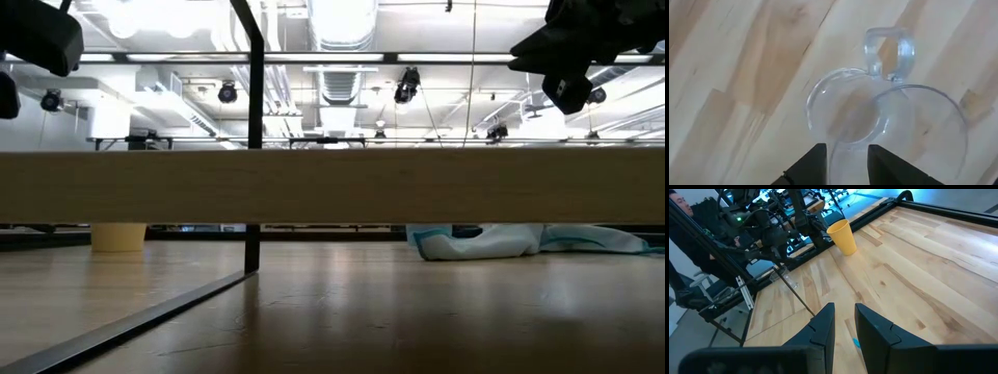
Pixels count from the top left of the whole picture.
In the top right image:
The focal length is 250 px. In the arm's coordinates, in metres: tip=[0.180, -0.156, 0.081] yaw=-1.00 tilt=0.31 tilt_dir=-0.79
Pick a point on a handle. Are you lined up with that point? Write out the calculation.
Handle: pixel (890, 49)
Spot straight below the gripper: (803, 104)
Offset right in the image ≈ 0.069 m
Offset up in the image ≈ 0.040 m
Image right, in the arm's axes = (cos(yaw), sin(yaw)) = (cos(-1.00), sin(-1.00)) = (0.540, -0.841)
Image up, in the arm's axes = (-sin(yaw), cos(yaw)) = (0.841, 0.540)
Move = offset right * image right + offset up * image up = 0.069 * (0.540, -0.841) + 0.040 * (0.841, 0.540) = (0.071, -0.036) m
Target = tip + move = (0.180, -0.156) + (0.071, -0.036) = (0.251, -0.192) m
Length of the move = sqrt(0.071^2 + (-0.036)^2) = 0.080 m
Lined up (within 0.02 m)? 0.080 >= 0.02, so no
